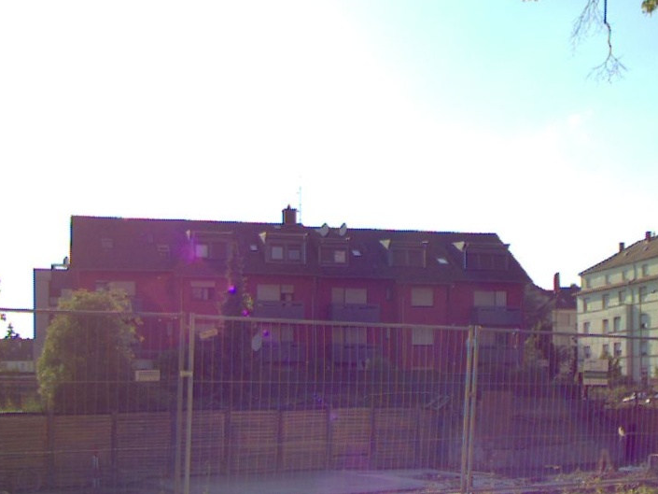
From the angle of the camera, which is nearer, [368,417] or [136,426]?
[136,426]

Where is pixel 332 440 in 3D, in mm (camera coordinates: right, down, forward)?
(172, 10110, 49464)

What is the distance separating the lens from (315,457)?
4877 centimetres

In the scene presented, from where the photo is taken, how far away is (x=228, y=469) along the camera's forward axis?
44.0 meters

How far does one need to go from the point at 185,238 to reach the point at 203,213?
19.8 feet

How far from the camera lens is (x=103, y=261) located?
6138 centimetres

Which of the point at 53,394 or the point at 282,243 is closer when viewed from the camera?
the point at 53,394

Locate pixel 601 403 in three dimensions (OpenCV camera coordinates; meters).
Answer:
(18.26, 10.11, 61.56)

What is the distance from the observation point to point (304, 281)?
6591 centimetres

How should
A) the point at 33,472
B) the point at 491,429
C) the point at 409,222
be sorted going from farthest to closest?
the point at 409,222 → the point at 491,429 → the point at 33,472

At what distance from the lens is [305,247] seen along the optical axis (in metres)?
67.7

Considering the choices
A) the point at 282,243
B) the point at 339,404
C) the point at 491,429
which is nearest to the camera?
the point at 339,404

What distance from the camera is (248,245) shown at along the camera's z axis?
219 feet

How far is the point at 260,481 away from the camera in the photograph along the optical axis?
3936 centimetres

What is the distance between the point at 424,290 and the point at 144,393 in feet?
93.0

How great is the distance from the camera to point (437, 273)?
68.0 m

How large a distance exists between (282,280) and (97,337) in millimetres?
22322

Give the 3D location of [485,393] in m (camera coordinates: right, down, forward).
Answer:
(9.64, 8.64, 56.34)

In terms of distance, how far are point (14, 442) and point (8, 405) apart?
169 centimetres

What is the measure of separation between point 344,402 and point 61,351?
15644mm

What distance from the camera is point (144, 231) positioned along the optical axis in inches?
2598

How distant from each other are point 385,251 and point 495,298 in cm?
889

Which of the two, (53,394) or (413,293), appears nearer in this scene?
(53,394)
